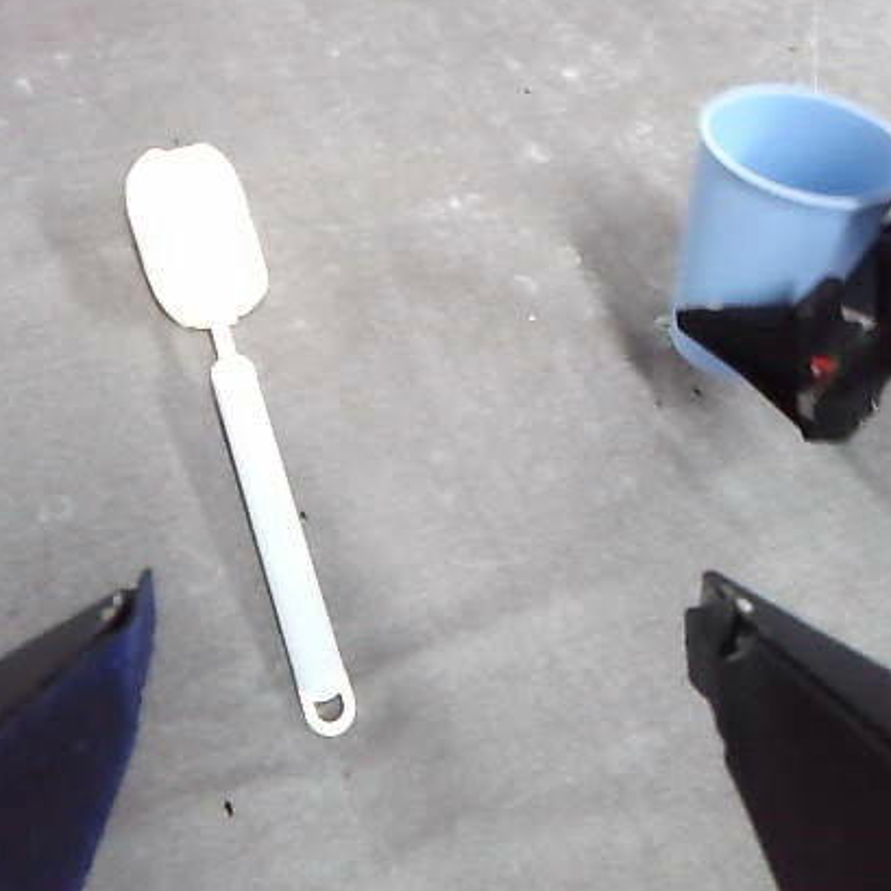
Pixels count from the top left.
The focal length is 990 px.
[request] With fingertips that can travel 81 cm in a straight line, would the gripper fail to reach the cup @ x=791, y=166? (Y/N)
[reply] N
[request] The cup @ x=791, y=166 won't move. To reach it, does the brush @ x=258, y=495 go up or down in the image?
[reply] Up
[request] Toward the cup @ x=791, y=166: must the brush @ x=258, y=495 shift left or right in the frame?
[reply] Right
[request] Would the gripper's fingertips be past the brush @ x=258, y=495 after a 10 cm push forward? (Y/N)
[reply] N
